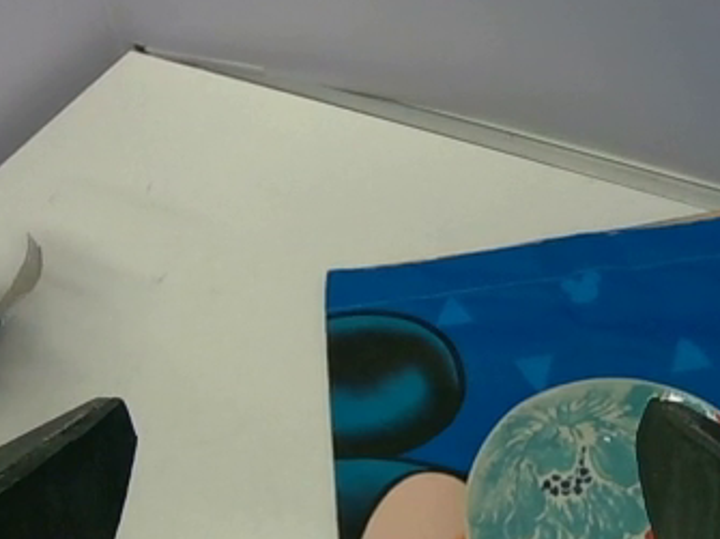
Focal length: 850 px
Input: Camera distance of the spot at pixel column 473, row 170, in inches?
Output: 32.8 in
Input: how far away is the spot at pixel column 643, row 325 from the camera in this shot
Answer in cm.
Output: 68.0 cm
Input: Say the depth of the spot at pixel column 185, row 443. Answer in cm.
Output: 67.4 cm
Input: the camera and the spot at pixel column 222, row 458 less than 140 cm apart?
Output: yes
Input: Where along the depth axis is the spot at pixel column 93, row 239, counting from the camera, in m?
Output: 0.851 m
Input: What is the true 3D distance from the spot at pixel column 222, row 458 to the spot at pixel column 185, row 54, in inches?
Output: 23.2 in
